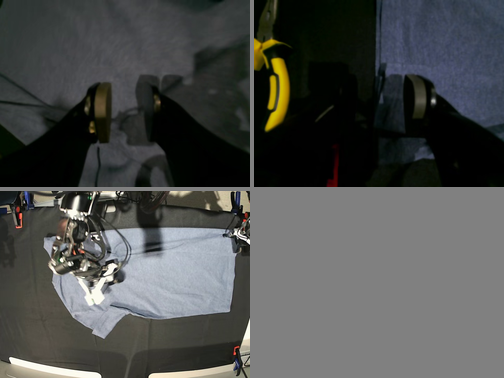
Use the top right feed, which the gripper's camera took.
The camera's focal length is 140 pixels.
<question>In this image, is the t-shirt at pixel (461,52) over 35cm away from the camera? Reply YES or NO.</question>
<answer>NO</answer>
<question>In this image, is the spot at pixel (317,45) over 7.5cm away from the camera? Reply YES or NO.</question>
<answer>YES</answer>
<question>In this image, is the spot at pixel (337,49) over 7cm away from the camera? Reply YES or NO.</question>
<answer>YES</answer>
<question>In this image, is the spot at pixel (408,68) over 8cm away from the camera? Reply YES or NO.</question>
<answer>YES</answer>
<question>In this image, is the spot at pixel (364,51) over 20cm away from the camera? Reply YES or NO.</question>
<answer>NO</answer>
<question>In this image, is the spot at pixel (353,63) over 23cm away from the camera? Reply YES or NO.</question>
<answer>NO</answer>
